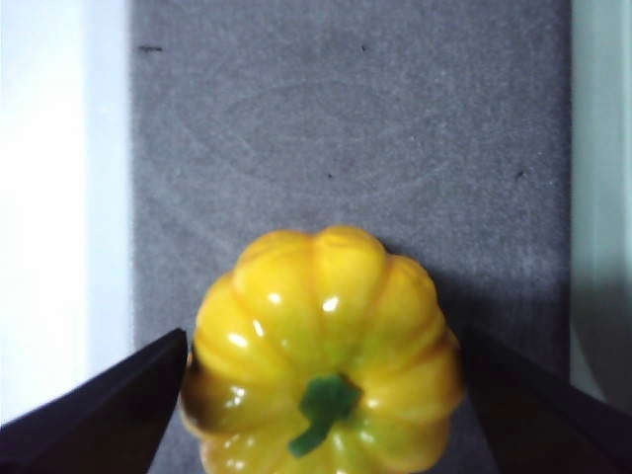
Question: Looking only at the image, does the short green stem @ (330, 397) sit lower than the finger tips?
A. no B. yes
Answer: B

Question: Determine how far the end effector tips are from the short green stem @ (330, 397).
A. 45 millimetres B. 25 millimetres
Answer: B

